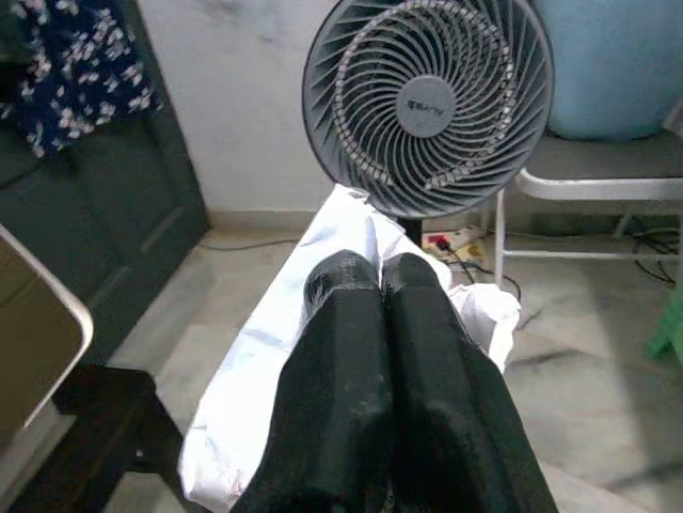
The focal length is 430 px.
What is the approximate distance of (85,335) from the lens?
0.449 m

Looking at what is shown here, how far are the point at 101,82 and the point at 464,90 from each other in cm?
94.1

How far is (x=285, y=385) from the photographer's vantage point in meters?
0.063

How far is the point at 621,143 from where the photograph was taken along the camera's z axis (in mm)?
949

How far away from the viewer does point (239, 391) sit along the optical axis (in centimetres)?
9.3

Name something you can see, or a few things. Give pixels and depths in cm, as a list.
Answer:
- metal-framed chair (597, 177): 83.7 cm
- crumpled white paper (240, 401): 9.2 cm

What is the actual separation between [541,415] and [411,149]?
0.668 m

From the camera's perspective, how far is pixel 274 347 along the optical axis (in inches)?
3.92

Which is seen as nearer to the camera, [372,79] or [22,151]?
[372,79]

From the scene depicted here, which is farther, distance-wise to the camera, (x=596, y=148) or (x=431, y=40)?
(x=596, y=148)

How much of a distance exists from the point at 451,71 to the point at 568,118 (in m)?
0.673

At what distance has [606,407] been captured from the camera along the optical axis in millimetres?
868

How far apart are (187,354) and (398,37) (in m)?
0.928

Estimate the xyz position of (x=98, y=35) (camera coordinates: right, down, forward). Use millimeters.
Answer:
(-555, -494, 1003)

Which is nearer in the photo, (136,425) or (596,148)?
(136,425)

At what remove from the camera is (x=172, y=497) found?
0.815 m

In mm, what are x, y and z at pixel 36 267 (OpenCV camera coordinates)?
(-291, 16, 419)

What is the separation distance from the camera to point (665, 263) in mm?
1163
